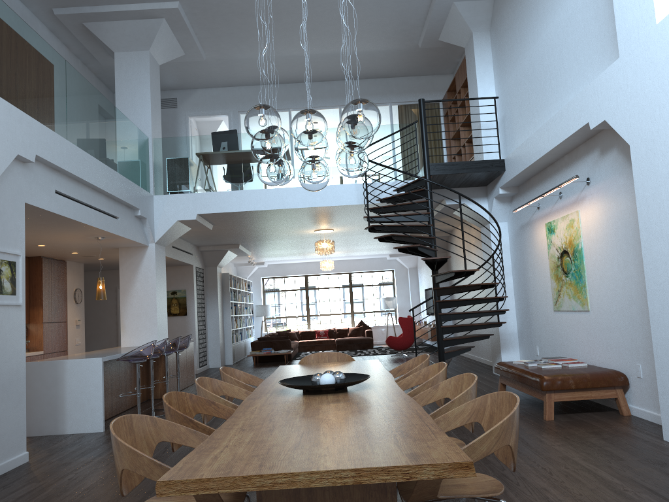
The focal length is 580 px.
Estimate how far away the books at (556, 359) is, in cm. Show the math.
Edges: (541, 359), (568, 358)
True span ≈ 33.7 cm
Span in pixels = √((568 − 541)² + (359 − 358)²) = 27 px
Distance = focal length × true span ÷ span in pixels = 580 × 33.7 ÷ 27 = 723.9 cm
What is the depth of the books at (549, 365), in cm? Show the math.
Edges: (537, 365), (561, 365)
True span ≈ 28.6 cm
Span in pixels = 561 − 537 = 24 px
Distance = focal length × true span ÷ span in pixels = 580 × 28.6 ÷ 24 = 691.2 cm
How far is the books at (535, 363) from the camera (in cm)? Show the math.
Edges: (524, 364), (547, 361)
True span ≈ 28.4 cm
Span in pixels = √((547 − 524)² + (364 − 361)²) = 23 px
Distance = focal length × true span ÷ span in pixels = 580 × 28.4 ÷ 23 = 716.2 cm
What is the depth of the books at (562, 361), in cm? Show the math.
Edges: (548, 361), (577, 360)
True span ≈ 34.4 cm
Span in pixels = √((577 − 548)² + (361 − 360)²) = 29 px
Distance = focal length × true span ÷ span in pixels = 580 × 34.4 ÷ 29 = 688.0 cm
